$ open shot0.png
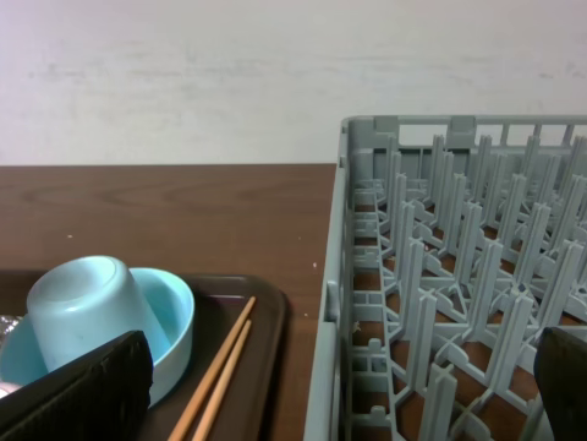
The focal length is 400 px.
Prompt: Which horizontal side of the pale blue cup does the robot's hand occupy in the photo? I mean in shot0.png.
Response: right

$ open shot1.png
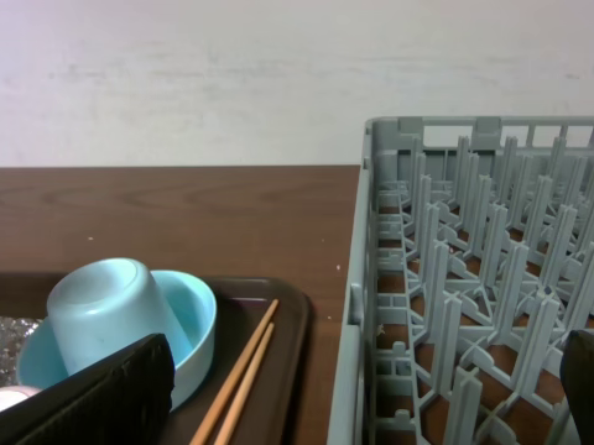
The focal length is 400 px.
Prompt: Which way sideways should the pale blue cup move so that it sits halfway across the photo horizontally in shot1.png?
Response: right

